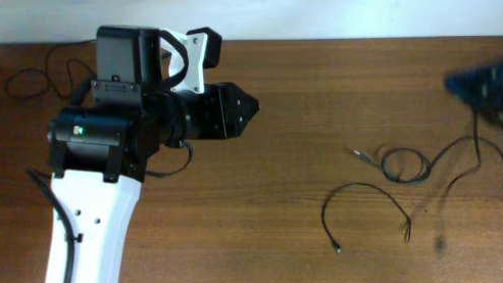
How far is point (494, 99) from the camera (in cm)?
46.3
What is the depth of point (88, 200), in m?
0.41
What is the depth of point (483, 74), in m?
0.52
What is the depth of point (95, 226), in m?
0.40
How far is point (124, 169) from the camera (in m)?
0.41
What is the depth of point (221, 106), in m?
0.55
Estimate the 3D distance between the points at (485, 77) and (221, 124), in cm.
30.7
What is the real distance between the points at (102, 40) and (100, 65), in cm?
2.4
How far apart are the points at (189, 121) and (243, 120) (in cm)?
8.5
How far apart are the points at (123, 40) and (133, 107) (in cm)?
6.4
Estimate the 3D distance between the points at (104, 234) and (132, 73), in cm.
15.8
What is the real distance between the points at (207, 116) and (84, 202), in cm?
19.7
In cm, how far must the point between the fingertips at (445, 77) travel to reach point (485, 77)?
4.4
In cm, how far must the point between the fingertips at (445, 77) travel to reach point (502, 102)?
10.6
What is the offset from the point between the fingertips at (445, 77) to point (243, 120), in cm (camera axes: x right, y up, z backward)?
-24.4, -4.3, -5.4
